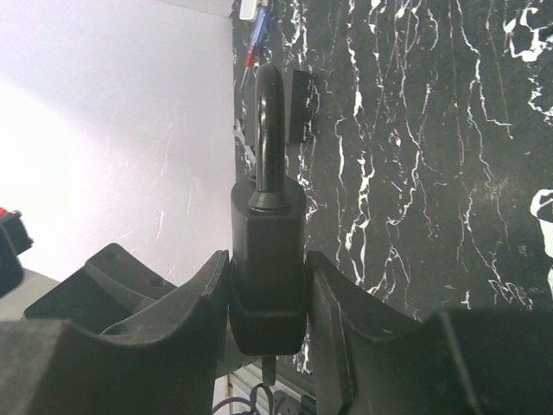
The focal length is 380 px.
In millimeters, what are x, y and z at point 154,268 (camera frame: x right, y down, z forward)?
(-241, 120, 734)

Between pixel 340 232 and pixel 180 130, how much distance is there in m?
0.468

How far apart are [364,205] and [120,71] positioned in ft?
1.904

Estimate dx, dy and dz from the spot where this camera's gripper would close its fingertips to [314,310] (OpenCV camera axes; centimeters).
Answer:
(2.1, 1.6, -2.2)

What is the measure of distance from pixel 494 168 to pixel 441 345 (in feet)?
0.973

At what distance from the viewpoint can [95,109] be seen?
710 millimetres

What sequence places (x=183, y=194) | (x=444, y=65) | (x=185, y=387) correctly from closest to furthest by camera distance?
1. (x=185, y=387)
2. (x=444, y=65)
3. (x=183, y=194)

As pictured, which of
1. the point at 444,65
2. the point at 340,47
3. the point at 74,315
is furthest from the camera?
the point at 340,47

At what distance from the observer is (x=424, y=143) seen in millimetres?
349

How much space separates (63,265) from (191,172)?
0.296 metres

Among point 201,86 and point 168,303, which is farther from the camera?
point 201,86

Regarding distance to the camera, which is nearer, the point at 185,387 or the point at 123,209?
the point at 185,387

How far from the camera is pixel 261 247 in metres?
0.120

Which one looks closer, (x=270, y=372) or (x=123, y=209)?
(x=270, y=372)

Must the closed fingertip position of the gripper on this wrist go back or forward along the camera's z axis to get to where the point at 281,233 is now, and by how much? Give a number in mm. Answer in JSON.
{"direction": "back", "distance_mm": 30}

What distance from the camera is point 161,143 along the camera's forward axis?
76.2 centimetres

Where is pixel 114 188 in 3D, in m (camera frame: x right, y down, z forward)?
(-0.310, -0.035, 0.713)

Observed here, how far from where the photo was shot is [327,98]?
48.8 centimetres

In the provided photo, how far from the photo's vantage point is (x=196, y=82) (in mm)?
809

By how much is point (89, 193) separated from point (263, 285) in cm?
66.6

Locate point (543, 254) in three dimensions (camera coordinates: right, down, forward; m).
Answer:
(0.185, 0.033, 0.257)

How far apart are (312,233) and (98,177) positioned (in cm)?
43.7

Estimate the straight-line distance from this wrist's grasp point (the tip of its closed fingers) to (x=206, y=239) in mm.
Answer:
654

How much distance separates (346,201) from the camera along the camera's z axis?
450mm

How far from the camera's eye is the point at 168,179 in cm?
76.2

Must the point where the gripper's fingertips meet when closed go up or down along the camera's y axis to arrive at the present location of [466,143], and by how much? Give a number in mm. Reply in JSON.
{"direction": "up", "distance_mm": 73}

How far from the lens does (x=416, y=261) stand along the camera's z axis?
1.166 feet
